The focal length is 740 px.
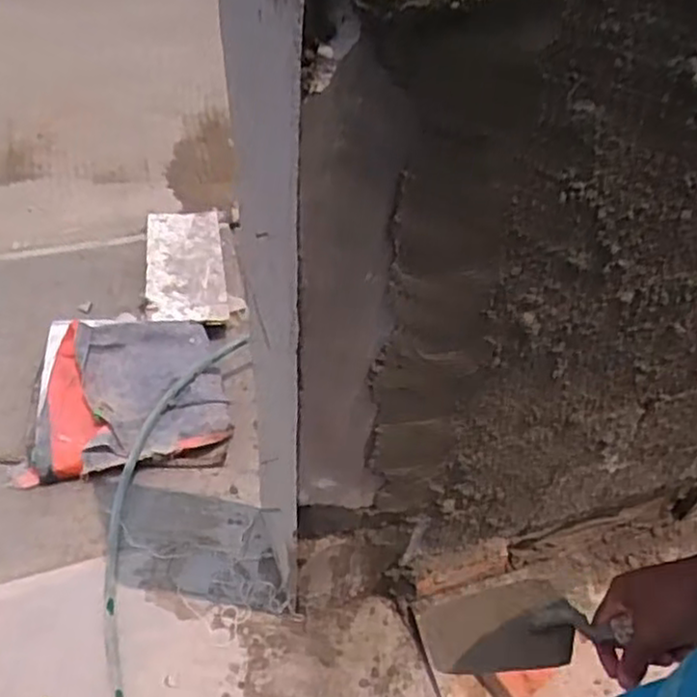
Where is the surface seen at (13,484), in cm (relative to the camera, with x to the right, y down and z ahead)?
(-67.3, 27.4, 149.2)

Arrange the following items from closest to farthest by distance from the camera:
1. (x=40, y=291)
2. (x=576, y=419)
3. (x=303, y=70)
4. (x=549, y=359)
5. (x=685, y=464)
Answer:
(x=303, y=70), (x=549, y=359), (x=576, y=419), (x=685, y=464), (x=40, y=291)

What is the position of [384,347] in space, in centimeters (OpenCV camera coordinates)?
(3.9, -0.1, 80.5)

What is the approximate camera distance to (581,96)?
60.2cm

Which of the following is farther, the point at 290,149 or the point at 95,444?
the point at 95,444

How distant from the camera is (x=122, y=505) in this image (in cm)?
144.9

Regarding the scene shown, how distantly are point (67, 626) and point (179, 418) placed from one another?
435 millimetres

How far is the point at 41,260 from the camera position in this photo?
75.16 inches

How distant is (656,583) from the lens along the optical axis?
598mm

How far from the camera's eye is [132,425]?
151.0cm

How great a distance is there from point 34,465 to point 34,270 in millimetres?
620

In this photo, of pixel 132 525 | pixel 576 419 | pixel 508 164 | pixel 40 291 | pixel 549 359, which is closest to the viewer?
pixel 508 164

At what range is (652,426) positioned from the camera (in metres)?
1.148

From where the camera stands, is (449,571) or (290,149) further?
(449,571)

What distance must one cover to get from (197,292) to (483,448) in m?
1.010

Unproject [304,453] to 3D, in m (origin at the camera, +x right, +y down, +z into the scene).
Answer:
(-0.056, 0.134, 0.935)

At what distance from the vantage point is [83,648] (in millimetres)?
1284

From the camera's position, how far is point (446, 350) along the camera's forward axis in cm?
81.9

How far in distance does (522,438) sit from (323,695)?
1.949 feet

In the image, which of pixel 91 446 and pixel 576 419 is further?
pixel 91 446

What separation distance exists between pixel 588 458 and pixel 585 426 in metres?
0.109

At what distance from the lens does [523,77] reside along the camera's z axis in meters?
0.569

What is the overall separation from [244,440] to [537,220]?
0.988m
